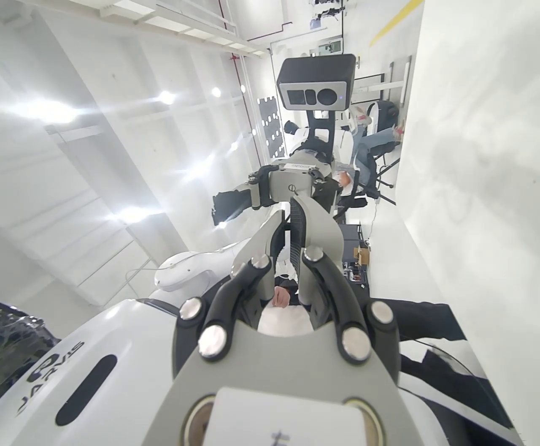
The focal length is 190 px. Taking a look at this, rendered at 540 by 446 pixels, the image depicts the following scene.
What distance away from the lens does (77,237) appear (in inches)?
123.20

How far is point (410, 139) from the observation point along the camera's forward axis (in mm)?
358

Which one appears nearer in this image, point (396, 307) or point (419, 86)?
point (419, 86)

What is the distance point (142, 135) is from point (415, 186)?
4636 millimetres

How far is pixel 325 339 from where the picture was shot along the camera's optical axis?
60mm

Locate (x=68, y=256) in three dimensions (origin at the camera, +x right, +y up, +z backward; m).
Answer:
(-3.511, -0.770, -3.018)

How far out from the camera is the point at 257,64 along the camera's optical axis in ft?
19.253

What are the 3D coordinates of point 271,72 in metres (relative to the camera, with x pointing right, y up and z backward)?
(-0.461, 4.221, -5.827)

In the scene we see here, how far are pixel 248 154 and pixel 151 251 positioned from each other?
3889mm

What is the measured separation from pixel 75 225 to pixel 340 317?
4.649 meters

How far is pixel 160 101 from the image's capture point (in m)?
3.914

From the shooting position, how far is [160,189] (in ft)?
12.571

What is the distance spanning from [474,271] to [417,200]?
0.159 m

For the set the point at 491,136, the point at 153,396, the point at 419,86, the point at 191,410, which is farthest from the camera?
the point at 419,86

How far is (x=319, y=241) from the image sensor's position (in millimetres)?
95

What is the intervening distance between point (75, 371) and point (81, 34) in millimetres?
4830

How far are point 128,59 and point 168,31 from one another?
129.0cm

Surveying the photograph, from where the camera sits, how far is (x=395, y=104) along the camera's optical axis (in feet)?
7.641

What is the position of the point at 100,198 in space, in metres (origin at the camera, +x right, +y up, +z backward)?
(-3.340, 0.179, -3.380)

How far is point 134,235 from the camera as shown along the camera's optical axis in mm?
3784

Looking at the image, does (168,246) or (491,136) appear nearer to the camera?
(491,136)

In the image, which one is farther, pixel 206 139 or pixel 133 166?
pixel 206 139

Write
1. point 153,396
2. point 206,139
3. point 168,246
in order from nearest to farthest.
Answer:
point 153,396
point 168,246
point 206,139
